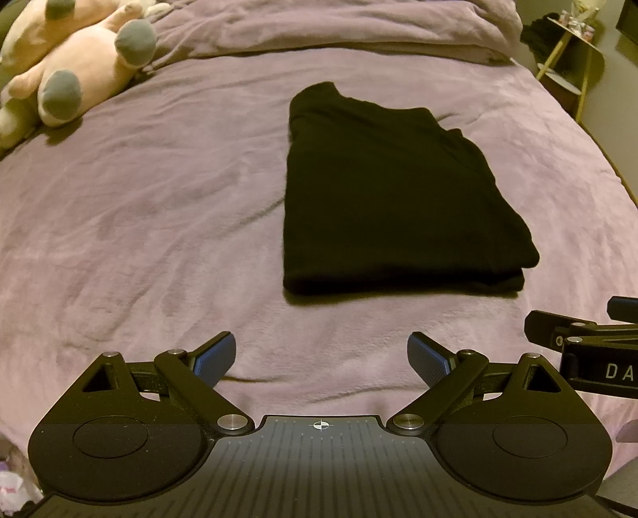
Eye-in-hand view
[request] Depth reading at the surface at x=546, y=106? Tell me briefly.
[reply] Roughly 45.4 centimeters from the viewpoint.
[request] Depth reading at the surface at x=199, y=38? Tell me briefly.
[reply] Roughly 48.3 centimeters from the viewpoint.
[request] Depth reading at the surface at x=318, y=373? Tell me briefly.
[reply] Roughly 20.4 centimeters from the viewpoint.
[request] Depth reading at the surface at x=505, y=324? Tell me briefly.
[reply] Roughly 22.1 centimeters from the viewpoint.
